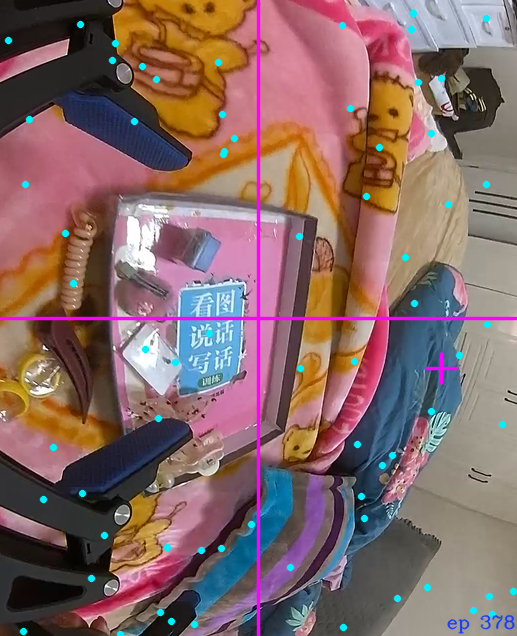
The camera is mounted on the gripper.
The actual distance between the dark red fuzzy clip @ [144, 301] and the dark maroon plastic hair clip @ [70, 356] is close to 3.0 in.
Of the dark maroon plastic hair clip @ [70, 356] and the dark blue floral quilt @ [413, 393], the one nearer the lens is the dark maroon plastic hair clip.
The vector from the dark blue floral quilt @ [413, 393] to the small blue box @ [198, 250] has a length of 22.3 in.
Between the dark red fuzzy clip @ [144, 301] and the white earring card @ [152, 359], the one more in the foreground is the dark red fuzzy clip.
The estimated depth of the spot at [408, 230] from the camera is 26.7 in.
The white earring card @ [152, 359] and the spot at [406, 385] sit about 20.9 in from each other.
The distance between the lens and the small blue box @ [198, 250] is 9.4 in.
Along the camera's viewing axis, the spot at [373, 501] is 23.0 in out.
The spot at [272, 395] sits 17.1 in from the camera.
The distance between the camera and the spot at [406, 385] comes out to 23.2 in.
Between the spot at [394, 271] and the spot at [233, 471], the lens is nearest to the spot at [233, 471].
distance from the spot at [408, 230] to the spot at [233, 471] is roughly 26.1 in
